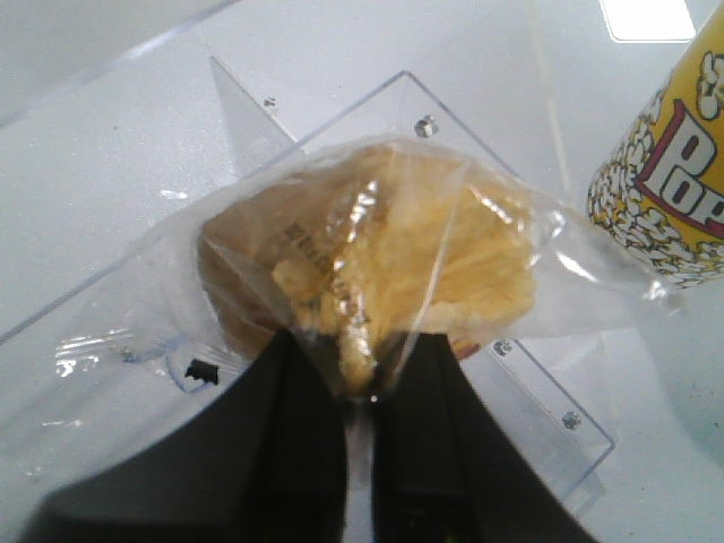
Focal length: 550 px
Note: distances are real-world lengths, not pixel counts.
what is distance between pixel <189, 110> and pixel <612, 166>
24.5 centimetres
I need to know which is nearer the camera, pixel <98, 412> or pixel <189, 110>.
Pixel <98, 412> is closer to the camera.
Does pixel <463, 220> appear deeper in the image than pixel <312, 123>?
No
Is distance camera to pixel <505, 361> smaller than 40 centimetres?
Yes
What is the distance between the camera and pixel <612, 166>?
Approximately 29.8 centimetres.
